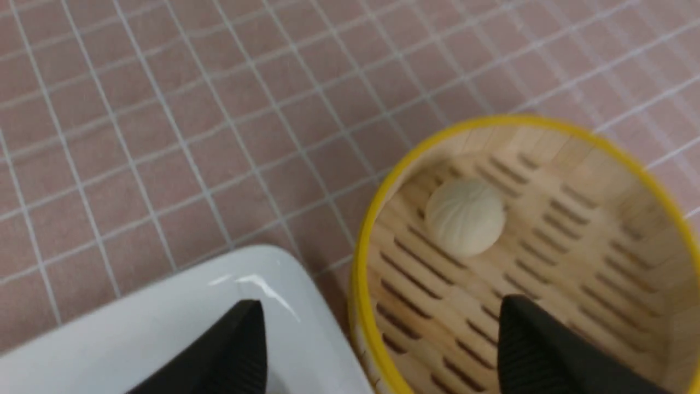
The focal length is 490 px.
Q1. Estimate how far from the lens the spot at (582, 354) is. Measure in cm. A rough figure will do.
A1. Maybe 9 cm.

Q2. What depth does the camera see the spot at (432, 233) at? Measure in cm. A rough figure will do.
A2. The spot at (432, 233) sits about 35 cm away.

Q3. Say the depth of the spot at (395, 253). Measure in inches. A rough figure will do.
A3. Looks like 14 in.

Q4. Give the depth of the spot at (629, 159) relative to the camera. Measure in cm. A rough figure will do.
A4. Depth: 35 cm.

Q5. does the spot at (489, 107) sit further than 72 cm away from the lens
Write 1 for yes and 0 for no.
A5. 0

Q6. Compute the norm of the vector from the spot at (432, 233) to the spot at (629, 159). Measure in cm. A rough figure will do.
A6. Approximately 15 cm.

